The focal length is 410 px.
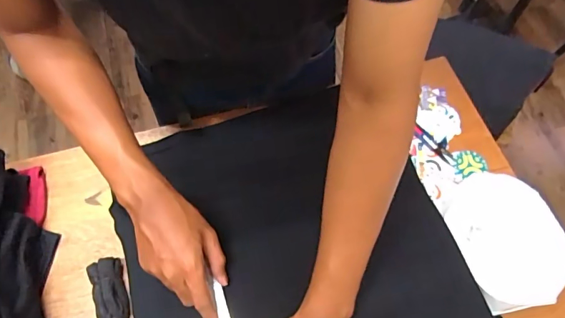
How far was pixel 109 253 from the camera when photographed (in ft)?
2.035

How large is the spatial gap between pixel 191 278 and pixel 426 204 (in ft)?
1.064

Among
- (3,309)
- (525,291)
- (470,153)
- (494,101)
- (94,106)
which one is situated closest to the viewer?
(94,106)

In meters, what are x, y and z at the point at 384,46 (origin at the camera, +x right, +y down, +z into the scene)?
(0.082, -0.090, 0.333)

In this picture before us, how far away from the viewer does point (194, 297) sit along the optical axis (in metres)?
0.450

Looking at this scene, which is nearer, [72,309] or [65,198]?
[72,309]

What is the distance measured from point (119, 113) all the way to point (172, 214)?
0.132 m

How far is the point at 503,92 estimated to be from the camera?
111.7 centimetres

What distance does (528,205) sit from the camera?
630 mm

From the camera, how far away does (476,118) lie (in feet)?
2.394

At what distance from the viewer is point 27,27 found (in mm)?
420

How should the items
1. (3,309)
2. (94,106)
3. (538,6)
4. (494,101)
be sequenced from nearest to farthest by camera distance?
(94,106)
(3,309)
(494,101)
(538,6)

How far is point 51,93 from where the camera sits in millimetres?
444

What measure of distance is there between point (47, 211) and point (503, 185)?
2.427 ft

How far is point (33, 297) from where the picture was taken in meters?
0.556

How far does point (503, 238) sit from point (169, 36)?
54.9 centimetres

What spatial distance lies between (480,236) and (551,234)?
92mm

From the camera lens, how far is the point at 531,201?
0.631 metres

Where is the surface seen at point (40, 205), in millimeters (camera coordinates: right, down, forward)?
(-394, 76, 647)

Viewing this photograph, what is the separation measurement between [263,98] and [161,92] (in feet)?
0.550

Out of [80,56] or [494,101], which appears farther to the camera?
[494,101]

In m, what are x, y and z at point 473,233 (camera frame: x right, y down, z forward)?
(0.296, 0.116, 0.636)

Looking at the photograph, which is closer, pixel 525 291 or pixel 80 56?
pixel 80 56
